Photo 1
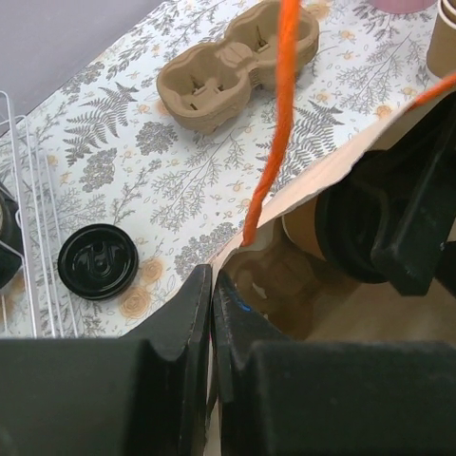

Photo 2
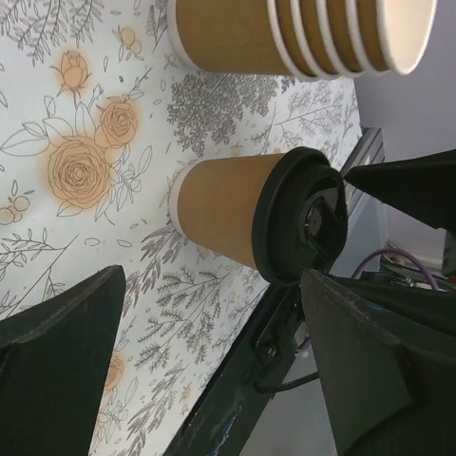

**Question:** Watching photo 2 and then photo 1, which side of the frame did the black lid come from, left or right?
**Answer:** right

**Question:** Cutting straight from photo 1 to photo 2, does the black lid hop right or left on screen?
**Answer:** right

